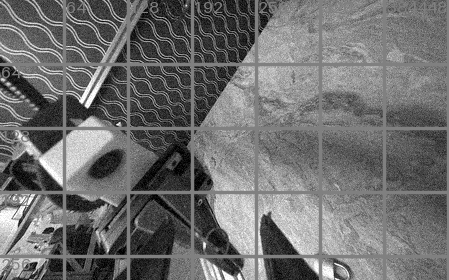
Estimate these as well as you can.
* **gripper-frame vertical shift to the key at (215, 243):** Down by 1.0 inches.
